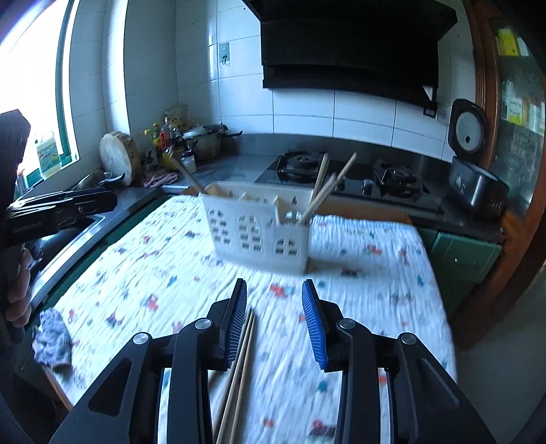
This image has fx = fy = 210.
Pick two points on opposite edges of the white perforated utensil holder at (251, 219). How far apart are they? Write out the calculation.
Physical size ≈ 15.4 cm
Edge pixels: (250, 267), (256, 184)
Size in the image = √((256 − 250)² + (267 − 184)²) = 83 px
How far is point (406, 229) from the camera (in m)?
0.48
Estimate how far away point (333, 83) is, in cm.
79.4
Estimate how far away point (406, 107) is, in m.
0.78
